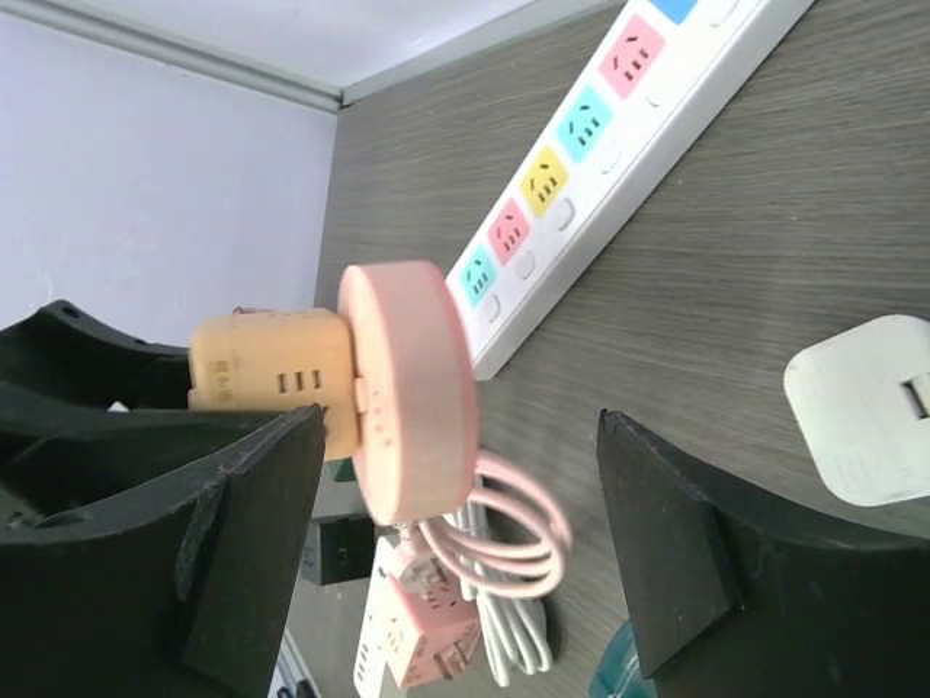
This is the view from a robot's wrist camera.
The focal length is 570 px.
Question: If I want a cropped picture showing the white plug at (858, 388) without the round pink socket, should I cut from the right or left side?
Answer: left

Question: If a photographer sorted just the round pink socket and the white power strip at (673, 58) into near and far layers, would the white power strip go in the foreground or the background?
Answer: the background

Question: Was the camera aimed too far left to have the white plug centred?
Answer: yes

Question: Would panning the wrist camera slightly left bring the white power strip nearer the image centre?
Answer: no

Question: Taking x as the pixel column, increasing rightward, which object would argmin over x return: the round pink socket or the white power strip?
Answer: the round pink socket

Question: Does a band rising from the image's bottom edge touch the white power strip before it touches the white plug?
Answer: no

